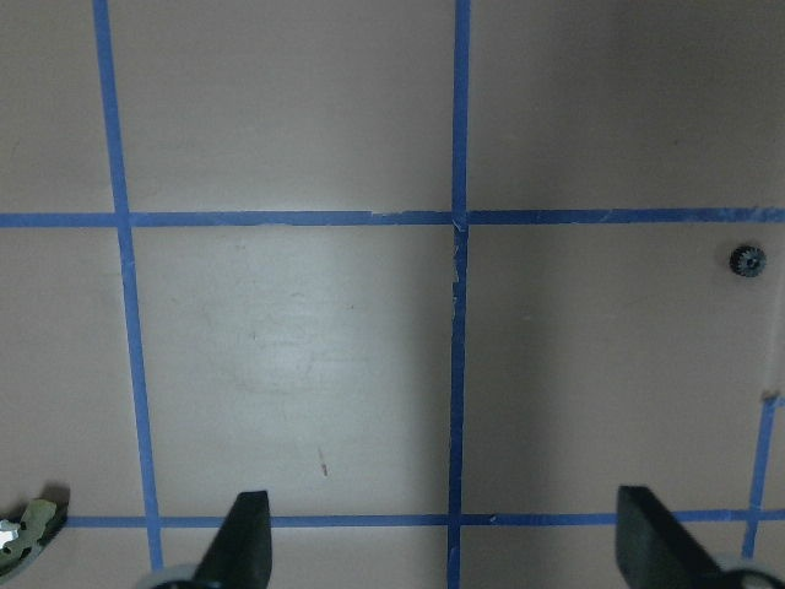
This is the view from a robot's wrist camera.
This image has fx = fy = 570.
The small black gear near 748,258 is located 0.352 metres from the end effector's fingertips.
